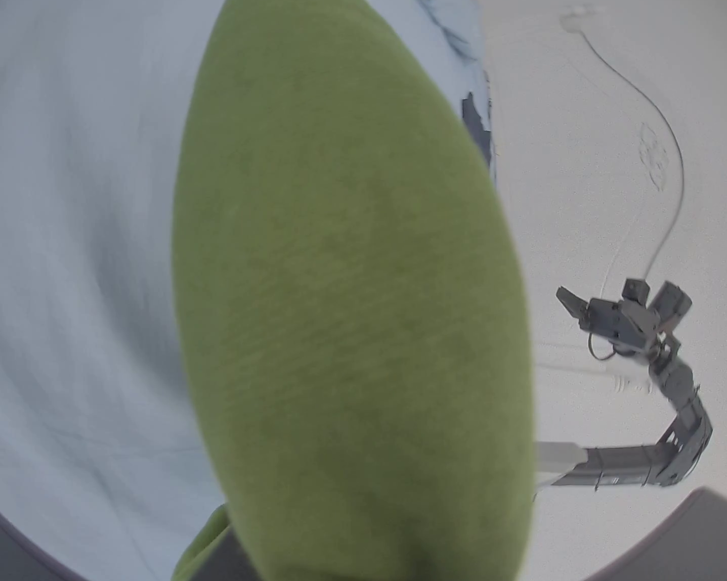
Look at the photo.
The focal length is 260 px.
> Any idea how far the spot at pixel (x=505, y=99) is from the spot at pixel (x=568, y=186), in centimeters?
Measured point to point, the spot at pixel (x=505, y=99) and the spot at pixel (x=568, y=186) are 41.5 cm apart.
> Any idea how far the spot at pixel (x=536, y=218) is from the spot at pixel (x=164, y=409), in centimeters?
Measured point to point, the spot at pixel (x=536, y=218) and the spot at pixel (x=164, y=409) are 98.6 cm apart.
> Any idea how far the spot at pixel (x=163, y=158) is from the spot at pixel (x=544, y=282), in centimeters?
Measured point to point, the spot at pixel (x=163, y=158) and the spot at pixel (x=544, y=282) are 94.0 cm apart.
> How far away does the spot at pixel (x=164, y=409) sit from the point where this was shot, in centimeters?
The camera sees the spot at pixel (x=164, y=409) at a depth of 11.6 cm.
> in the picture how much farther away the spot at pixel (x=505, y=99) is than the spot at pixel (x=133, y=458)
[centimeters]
The spot at pixel (x=505, y=99) is farther from the camera than the spot at pixel (x=133, y=458) by 69.7 cm.
